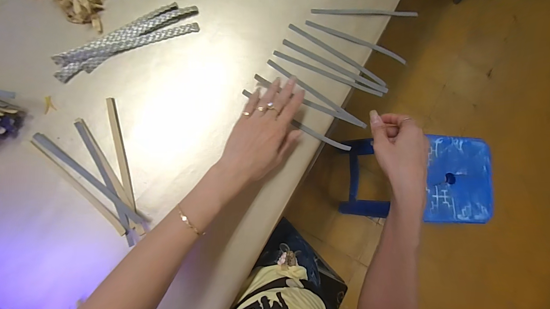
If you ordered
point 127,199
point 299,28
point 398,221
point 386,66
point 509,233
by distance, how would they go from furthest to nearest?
point 509,233
point 386,66
point 299,28
point 127,199
point 398,221

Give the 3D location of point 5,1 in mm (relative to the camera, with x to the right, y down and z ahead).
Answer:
(-389, -221, 352)

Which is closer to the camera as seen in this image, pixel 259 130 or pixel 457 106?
pixel 259 130

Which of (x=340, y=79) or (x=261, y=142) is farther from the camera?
(x=340, y=79)

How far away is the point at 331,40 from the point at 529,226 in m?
1.650

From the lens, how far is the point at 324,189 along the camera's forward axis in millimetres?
1121

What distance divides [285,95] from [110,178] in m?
0.277

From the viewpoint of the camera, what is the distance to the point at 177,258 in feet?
0.846

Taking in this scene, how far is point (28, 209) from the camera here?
13.39 inches

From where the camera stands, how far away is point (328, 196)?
1115mm

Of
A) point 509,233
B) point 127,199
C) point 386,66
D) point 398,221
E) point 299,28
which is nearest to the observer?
point 398,221

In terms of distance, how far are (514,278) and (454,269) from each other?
29.6 centimetres

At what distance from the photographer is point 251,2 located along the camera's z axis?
0.393m

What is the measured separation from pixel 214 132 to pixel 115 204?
0.567 ft

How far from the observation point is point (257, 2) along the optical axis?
0.393 m

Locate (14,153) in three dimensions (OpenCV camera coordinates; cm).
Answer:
(-35.8, -0.2, 33.6)

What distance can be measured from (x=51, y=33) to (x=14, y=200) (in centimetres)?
24.6

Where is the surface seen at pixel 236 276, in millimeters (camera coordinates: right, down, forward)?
(-57, 180, 361)

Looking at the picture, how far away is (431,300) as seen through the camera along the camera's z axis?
52.03 inches

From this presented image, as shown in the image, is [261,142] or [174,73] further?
[174,73]

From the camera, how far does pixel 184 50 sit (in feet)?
1.245

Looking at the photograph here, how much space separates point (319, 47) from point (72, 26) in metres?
0.382

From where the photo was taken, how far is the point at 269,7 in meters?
0.394
